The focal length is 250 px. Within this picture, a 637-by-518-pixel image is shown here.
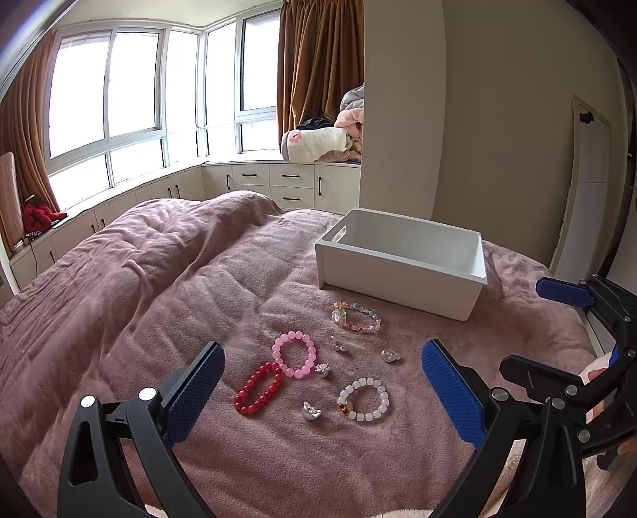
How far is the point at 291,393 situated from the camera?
0.284 metres

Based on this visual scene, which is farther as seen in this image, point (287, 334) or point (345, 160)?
point (345, 160)

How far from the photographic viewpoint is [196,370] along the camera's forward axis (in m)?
0.085

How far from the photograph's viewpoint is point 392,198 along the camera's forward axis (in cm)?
114.9

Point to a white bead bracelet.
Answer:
(363, 404)

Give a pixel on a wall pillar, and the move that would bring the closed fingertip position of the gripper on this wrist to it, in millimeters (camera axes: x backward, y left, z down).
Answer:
[398,119], offset (-791, -358, -752)

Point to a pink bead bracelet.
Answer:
(294, 355)

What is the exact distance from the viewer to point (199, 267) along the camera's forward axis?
487 millimetres

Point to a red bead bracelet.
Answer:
[258, 387]

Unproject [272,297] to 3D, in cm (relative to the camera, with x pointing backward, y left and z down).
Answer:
(-44.2, 8.9, 4.2)

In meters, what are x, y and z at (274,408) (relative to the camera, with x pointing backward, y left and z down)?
(-0.264, 0.056, 0.163)

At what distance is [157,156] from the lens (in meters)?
1.909

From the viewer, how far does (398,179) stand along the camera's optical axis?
3.558 ft

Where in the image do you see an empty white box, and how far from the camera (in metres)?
[402,261], 0.360 metres

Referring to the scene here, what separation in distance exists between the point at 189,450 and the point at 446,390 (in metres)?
0.277

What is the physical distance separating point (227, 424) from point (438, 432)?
252 mm

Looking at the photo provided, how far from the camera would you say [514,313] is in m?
0.374

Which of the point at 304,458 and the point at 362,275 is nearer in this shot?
the point at 304,458

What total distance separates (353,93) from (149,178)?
166.3 cm

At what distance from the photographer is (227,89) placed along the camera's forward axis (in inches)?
76.83

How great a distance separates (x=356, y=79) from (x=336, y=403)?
84.59 inches

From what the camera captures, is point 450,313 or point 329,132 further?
point 329,132

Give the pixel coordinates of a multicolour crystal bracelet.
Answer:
[356,316]
